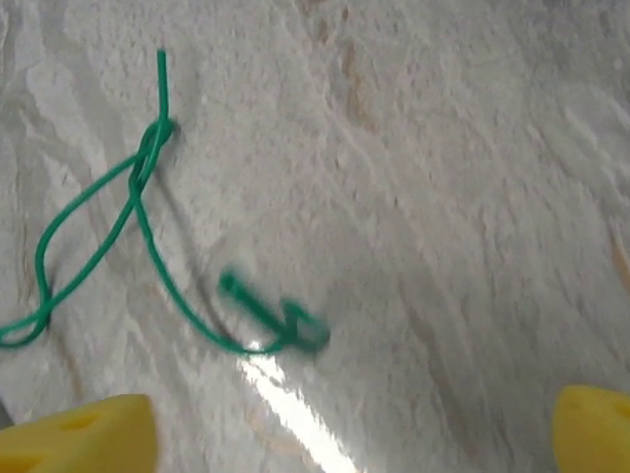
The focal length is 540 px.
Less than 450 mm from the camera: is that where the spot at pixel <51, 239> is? yes
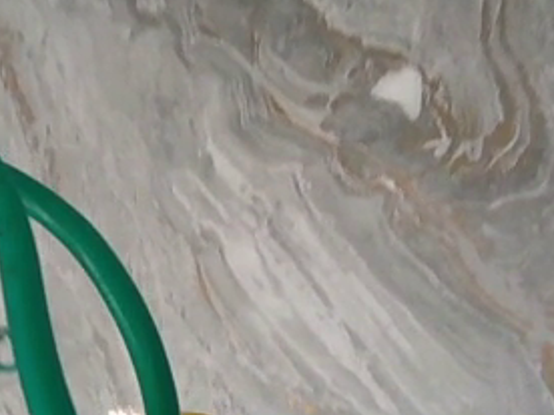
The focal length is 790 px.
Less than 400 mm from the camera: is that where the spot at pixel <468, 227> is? yes
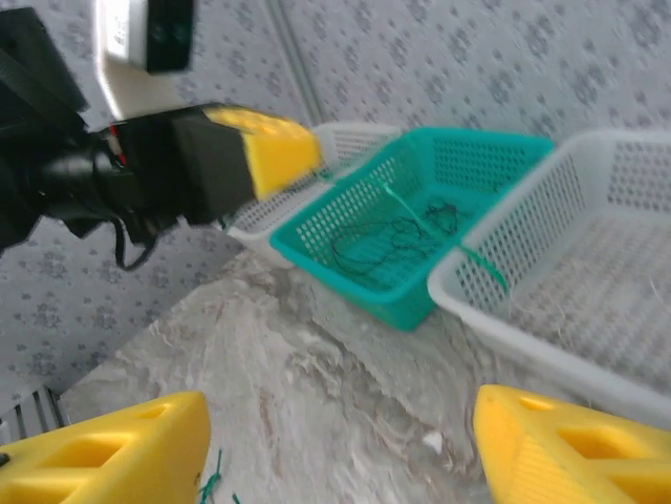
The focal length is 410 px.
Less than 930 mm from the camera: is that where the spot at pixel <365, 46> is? yes
